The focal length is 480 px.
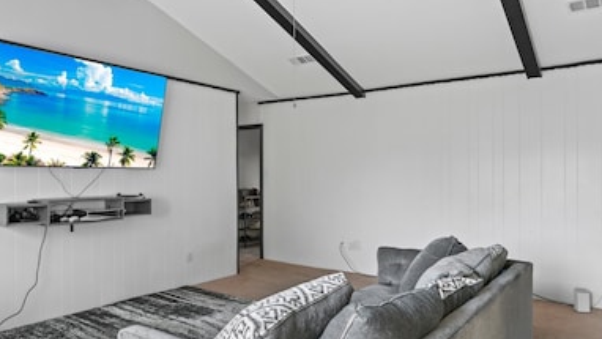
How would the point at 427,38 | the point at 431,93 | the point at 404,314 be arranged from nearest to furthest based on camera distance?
the point at 404,314, the point at 427,38, the point at 431,93

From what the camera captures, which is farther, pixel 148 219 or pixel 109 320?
pixel 148 219

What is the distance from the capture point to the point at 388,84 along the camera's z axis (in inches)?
235

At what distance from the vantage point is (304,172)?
6751 millimetres

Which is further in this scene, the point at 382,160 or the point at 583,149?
the point at 382,160

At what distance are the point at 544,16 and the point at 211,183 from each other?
3772 mm

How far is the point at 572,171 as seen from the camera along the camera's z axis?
5014 millimetres

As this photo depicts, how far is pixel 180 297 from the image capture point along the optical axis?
4.90 m

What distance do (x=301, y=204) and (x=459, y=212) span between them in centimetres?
212

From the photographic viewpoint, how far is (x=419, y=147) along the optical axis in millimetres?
5858

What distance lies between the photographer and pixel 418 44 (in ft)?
16.3

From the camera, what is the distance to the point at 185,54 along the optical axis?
5.31 metres

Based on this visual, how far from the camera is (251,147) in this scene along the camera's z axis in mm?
8689

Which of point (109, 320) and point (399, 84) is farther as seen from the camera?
point (399, 84)

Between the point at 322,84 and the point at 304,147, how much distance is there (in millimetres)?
985

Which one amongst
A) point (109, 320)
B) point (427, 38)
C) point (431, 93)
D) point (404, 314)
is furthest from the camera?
point (431, 93)

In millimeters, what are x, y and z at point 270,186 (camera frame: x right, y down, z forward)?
(-475, 259, 7101)

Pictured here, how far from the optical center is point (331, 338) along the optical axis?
1574 millimetres

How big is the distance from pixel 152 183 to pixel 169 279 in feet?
3.60

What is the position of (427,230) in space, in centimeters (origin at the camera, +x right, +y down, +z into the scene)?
(146, 72, 578)

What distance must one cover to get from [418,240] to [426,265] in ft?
8.96

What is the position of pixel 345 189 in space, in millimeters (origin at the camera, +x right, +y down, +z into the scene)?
(568, 271, 6397)

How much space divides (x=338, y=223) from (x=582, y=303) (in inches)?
109
